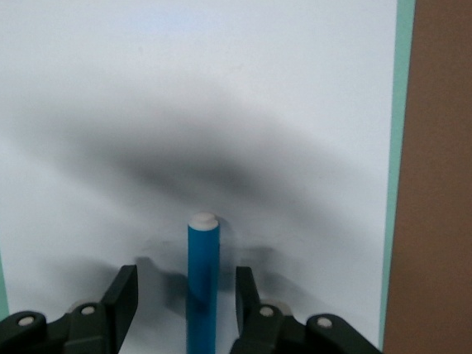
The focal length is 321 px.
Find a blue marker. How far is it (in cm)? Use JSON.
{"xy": [202, 290], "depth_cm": 16.1}
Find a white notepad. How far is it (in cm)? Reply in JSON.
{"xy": [190, 92], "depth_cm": 15.9}
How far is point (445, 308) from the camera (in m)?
0.18
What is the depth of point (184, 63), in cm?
15.7
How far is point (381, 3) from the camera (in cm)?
15.1
